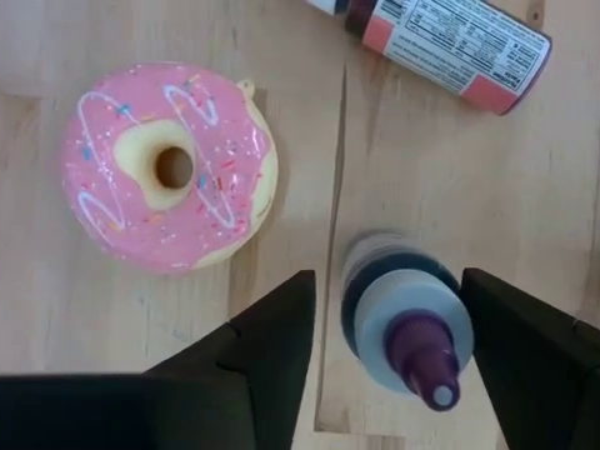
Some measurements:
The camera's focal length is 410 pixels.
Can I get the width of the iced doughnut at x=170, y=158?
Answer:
About 79 mm
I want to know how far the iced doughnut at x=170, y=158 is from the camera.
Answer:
About 173 mm
